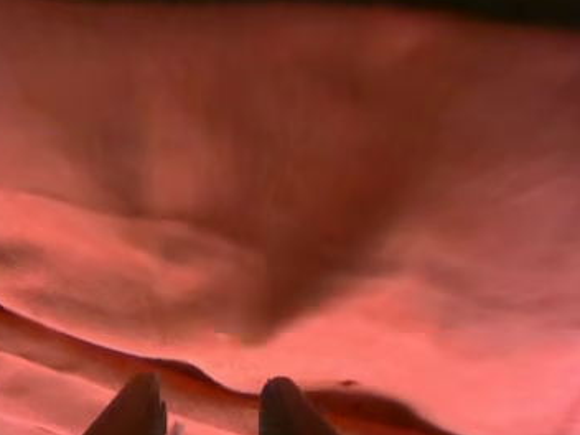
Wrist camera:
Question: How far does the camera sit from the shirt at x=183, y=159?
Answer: ~110mm

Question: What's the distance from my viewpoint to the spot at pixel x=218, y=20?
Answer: ~99mm

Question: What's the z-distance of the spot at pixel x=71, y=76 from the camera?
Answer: ~109mm

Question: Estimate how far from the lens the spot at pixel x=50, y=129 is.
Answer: ~114mm

